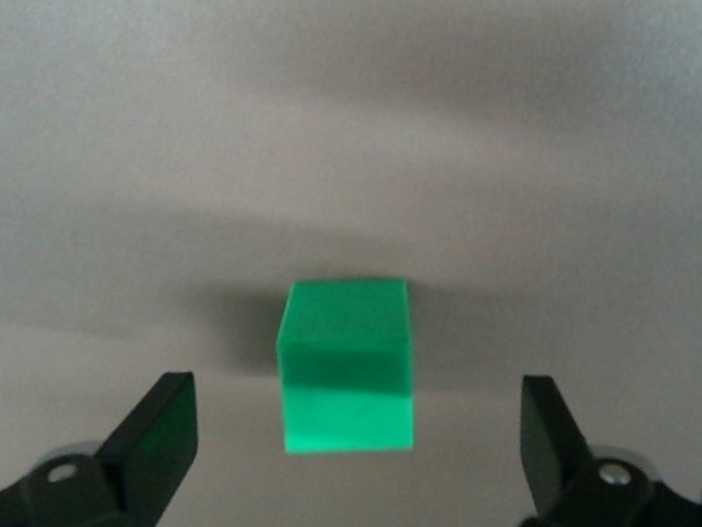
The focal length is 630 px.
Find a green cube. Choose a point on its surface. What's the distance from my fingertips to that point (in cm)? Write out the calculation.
Where the fingertips would meet: pixel (358, 420), depth ≈ 16.4 cm
Green cube: pixel (345, 368), depth ≈ 14.4 cm
Forward = object depth - fingertip depth = 14.4 - 16.4 = -2.0 cm
Right of the fingertips ≈ -0.2 cm
Down from the fingertips ≈ -2.0 cm
Straight-line distance = √(forward² + right² + down²) = √((-2.0)² + (-0.2)² + (-2.0)²) = 2.8 cm
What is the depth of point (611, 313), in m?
0.167
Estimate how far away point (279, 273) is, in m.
0.162
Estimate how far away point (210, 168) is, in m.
0.152
